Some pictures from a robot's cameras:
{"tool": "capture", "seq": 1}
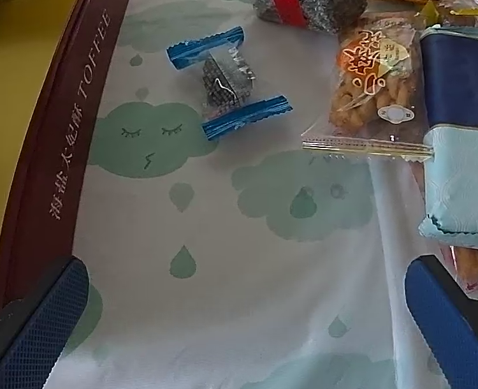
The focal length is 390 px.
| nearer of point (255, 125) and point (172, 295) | Point (172, 295). |
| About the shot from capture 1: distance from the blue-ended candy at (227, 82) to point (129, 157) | 6.0 cm. |
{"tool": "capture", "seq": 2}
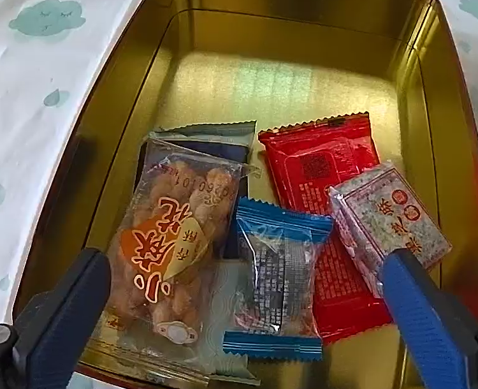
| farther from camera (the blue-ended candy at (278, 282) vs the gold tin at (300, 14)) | The gold tin. |
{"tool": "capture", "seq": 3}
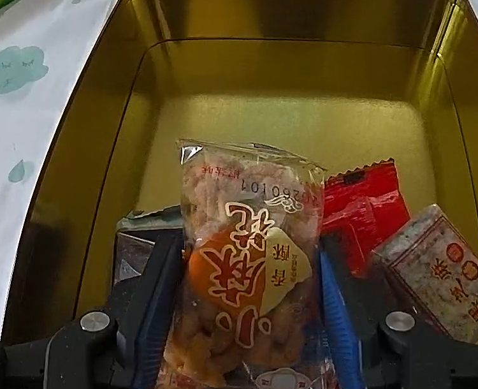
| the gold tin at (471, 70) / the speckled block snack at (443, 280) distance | 10.5 cm. |
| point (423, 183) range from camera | 16.9 cm. |
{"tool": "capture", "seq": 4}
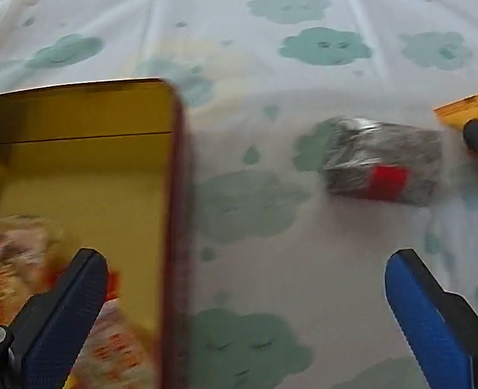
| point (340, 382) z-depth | 16.5 cm. |
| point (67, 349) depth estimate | 8.4 cm. |
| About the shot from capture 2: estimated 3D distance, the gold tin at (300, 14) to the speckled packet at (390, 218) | 16.4 cm. |
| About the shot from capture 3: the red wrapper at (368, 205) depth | 15.4 cm. |
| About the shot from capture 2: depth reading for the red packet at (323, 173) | 18.7 cm. |
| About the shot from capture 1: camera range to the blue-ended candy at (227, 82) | 17.7 cm. |
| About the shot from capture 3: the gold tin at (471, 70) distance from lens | 15.5 cm. |
